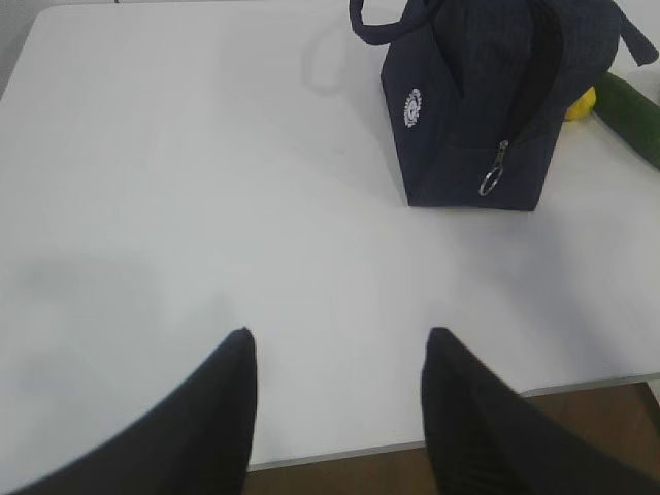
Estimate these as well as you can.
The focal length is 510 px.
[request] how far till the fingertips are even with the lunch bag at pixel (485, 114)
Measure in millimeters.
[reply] Around 294 mm.
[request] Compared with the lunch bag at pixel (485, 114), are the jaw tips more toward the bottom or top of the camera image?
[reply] Bottom.
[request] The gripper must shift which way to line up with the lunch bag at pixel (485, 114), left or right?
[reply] Right.
